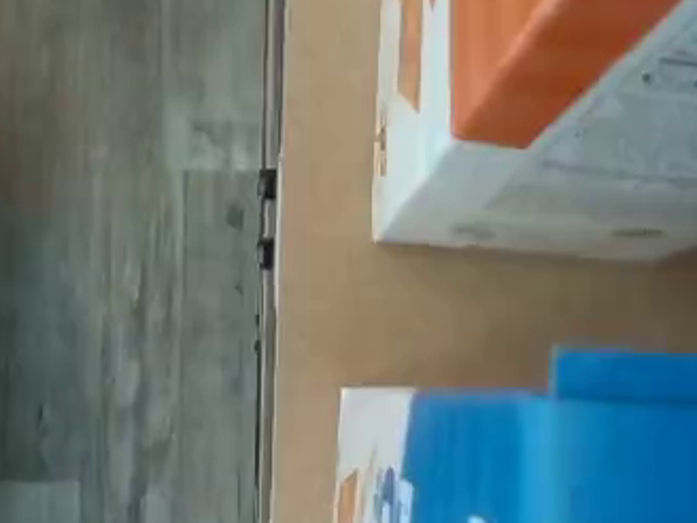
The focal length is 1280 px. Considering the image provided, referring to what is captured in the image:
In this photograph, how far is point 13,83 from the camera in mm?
1031

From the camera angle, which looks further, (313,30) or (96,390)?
(96,390)

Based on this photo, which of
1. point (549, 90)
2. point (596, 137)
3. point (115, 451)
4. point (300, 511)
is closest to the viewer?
point (549, 90)

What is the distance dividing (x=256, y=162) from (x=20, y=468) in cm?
30.0

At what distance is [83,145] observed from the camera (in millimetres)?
1030

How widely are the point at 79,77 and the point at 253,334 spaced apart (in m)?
0.25

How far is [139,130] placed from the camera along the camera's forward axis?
40.74 inches

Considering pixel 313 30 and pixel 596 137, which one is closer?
pixel 596 137

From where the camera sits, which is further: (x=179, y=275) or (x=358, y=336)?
(x=179, y=275)

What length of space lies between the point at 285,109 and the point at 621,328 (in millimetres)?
100

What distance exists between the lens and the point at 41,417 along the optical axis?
100.6 cm

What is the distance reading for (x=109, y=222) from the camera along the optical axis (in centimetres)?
102.5

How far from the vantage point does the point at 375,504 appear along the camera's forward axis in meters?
0.21

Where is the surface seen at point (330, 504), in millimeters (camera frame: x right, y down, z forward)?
(-4, 59, 309)

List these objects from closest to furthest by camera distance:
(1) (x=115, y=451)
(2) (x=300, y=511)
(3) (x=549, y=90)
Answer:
(3) (x=549, y=90) → (2) (x=300, y=511) → (1) (x=115, y=451)

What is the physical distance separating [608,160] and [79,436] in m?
0.86

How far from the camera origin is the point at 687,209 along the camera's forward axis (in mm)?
228

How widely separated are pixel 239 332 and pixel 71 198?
169mm

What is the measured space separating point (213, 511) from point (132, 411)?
10.0cm

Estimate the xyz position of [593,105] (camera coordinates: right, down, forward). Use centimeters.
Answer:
(3.1, -2.0, 15.9)

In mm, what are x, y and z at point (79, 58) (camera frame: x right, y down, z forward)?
(-214, -161, 1037)

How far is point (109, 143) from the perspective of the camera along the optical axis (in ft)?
3.39

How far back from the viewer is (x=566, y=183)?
213mm
